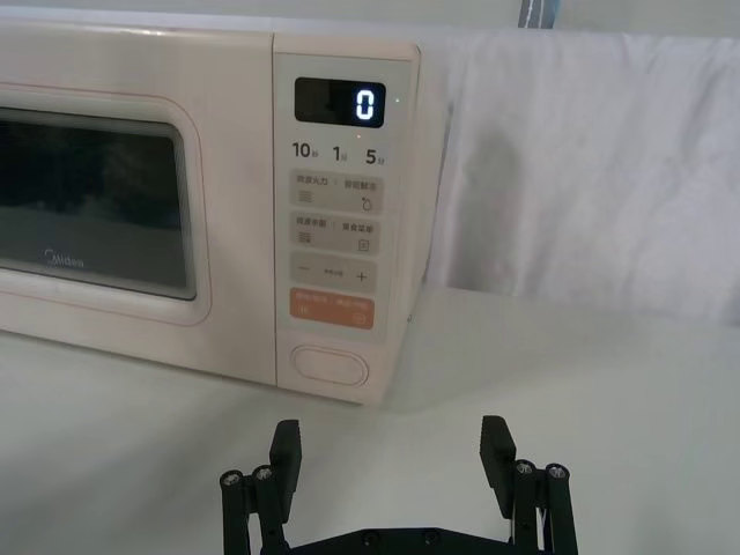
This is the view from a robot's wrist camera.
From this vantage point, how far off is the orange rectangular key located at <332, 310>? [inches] 12.1 inches
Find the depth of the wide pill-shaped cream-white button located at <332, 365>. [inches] 12.8 inches
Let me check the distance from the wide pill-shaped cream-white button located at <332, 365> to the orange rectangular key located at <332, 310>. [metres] 0.045 metres
